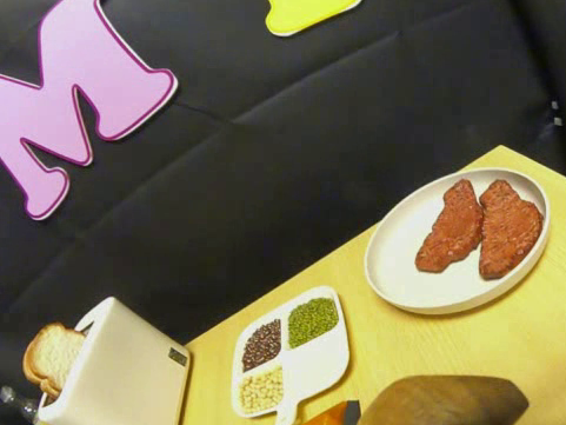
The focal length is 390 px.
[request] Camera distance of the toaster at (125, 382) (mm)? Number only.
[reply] 402
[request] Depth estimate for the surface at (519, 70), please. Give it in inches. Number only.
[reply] 21.5
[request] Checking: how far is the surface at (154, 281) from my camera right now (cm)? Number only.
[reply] 64.4
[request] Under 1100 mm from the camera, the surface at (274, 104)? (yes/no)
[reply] Yes.
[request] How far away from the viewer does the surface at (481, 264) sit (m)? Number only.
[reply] 0.287
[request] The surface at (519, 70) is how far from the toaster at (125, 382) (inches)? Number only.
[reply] 33.0
